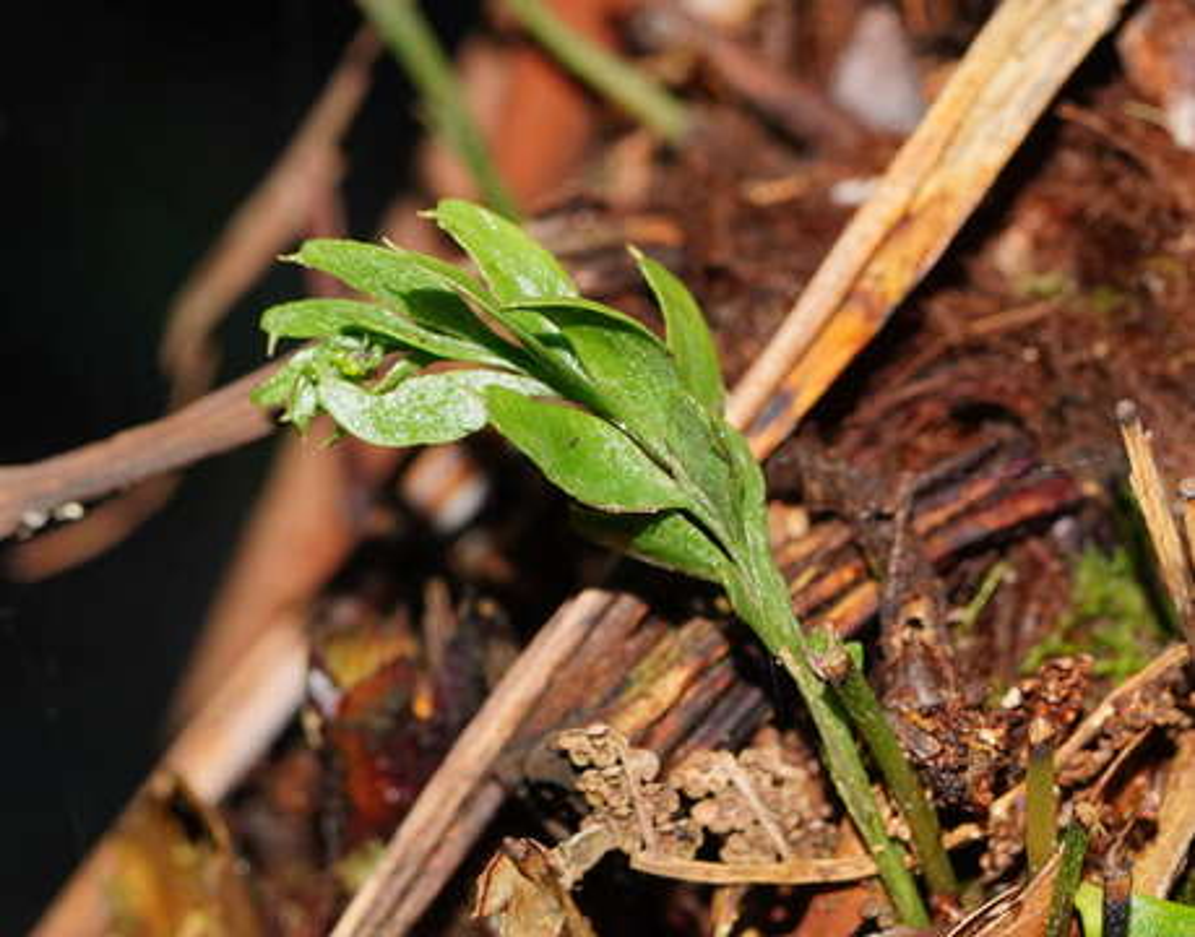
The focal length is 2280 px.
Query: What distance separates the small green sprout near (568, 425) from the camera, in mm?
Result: about 152 mm
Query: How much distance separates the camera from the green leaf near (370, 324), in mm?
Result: about 151 mm
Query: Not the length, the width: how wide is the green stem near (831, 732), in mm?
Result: about 2 mm
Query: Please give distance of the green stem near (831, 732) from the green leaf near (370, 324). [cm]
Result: about 4.2 cm
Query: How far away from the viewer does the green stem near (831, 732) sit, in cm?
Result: about 15.6 cm
